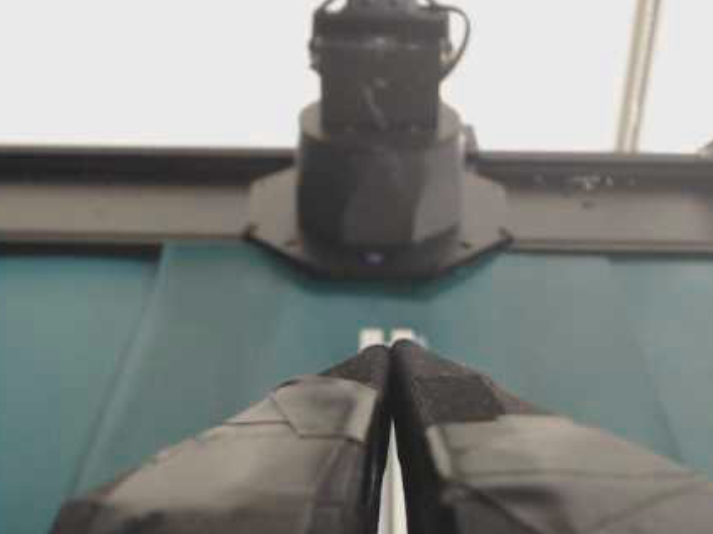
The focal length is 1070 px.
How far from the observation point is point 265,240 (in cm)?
78.8

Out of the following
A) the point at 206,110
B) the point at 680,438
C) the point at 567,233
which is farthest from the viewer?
the point at 206,110

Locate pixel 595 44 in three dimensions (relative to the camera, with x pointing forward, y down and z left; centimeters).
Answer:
(152.4, -31.5, -33.9)

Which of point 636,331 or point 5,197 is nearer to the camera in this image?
point 636,331

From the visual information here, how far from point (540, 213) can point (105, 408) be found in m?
0.411

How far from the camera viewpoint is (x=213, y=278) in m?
0.761

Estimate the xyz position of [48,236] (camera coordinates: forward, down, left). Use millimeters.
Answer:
(811, -23, 230)

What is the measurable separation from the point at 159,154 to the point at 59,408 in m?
0.374

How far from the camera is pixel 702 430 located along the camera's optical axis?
60.4cm

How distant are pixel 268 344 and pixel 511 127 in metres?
0.987

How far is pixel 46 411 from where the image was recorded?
62.6 centimetres

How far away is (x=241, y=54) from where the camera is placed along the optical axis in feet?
4.861

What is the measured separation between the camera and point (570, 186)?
3.059ft

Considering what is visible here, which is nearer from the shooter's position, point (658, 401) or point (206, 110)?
point (658, 401)

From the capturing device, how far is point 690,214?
0.880 metres

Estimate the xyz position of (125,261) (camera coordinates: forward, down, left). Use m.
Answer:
(0.795, -0.004, 0.170)

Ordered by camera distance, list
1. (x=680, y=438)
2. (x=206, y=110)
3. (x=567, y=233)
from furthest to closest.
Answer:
(x=206, y=110)
(x=567, y=233)
(x=680, y=438)

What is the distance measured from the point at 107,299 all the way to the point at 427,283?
22.2 cm

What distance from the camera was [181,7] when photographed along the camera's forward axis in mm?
1455

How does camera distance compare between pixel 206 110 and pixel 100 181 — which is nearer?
pixel 100 181

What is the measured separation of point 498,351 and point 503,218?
0.591 feet

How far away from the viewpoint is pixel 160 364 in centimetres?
66.1

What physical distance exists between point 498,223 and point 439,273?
88 mm
